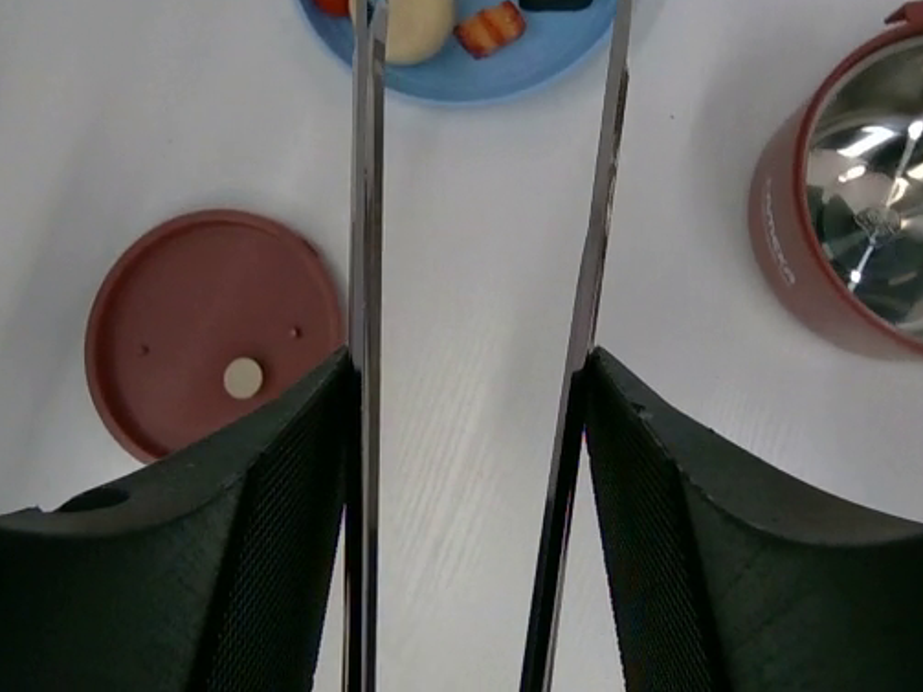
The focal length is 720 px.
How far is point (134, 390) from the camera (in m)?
0.392
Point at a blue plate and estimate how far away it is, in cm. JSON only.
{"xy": [555, 41], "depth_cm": 39.7}
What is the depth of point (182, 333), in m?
0.394
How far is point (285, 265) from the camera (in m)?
0.393
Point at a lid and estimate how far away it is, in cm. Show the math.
Location: (217, 311)
Edge pixels: (89, 384), (317, 254)
Size in pixels = √((317 - 89)² + (384 - 254)²) = 262 px
Real size ≈ 14.2 cm
Depth = focal length × real size / size in pixels = 720 × 14.2 / 262 = 39.0 cm
